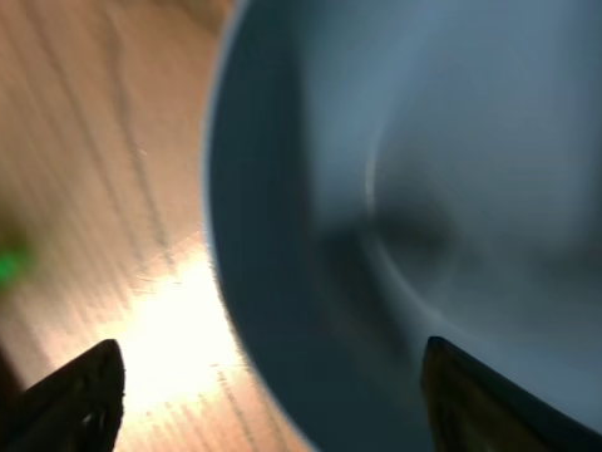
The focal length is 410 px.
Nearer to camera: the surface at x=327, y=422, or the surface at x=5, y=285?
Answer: the surface at x=327, y=422
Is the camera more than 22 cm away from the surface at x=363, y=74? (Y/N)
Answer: N
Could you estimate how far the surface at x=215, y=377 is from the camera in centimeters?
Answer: 16.9 cm
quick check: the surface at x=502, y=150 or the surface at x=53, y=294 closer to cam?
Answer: the surface at x=502, y=150
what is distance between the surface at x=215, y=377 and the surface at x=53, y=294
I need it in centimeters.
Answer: 8.5 cm
